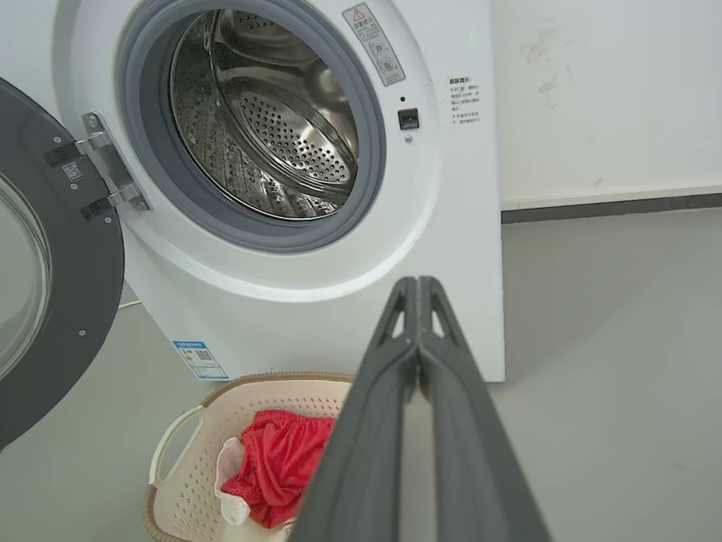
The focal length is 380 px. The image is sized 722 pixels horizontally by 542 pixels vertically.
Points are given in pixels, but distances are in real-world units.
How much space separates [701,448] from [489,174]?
0.520 m

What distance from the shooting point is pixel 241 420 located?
65.3 cm

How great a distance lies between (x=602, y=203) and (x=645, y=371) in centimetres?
55.8

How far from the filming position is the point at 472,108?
15.54 inches

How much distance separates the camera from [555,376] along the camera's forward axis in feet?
2.187

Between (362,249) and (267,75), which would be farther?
(267,75)

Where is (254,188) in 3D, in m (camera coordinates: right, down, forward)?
(-0.229, -0.181, 0.869)

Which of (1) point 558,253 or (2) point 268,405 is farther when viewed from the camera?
(1) point 558,253

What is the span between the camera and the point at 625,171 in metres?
0.938

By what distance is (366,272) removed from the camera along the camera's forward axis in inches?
22.93

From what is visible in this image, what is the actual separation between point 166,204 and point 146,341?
0.606 meters

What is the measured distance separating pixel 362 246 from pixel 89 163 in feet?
1.212

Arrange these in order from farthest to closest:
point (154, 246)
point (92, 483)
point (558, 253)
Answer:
point (558, 253) → point (92, 483) → point (154, 246)

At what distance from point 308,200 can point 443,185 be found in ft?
1.673

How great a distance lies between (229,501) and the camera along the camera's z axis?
54.7 cm

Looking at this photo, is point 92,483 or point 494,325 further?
point 92,483

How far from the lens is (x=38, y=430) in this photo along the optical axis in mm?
895

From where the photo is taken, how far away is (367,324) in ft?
2.064

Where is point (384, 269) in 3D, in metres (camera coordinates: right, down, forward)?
(0.033, -0.003, 0.557)

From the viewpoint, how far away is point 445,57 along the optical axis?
0.374m

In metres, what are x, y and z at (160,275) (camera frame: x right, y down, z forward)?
(-0.324, 0.006, 0.668)

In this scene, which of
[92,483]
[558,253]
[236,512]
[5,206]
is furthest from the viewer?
[558,253]

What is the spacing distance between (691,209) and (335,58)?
42.23 inches
